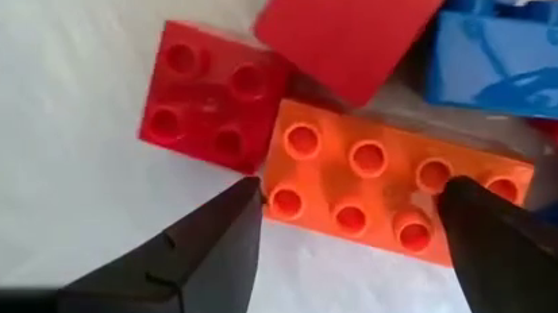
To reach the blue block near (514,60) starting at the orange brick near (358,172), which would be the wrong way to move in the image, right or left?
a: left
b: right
a
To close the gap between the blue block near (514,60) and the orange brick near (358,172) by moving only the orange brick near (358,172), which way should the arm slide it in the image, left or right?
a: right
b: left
a
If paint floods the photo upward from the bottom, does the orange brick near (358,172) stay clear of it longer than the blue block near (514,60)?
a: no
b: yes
a
